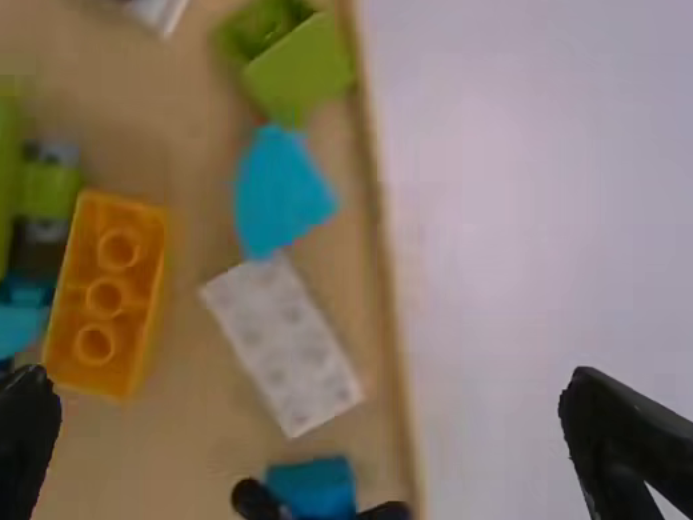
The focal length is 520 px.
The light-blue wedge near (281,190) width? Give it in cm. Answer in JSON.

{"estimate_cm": 2.9}

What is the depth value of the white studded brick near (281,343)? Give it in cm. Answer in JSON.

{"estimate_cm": 18.8}

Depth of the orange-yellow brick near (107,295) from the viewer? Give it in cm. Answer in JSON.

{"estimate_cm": 16.8}

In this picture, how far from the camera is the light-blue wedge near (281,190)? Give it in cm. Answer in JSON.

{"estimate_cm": 16.2}

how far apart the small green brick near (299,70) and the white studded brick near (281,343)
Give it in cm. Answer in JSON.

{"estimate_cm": 9.5}

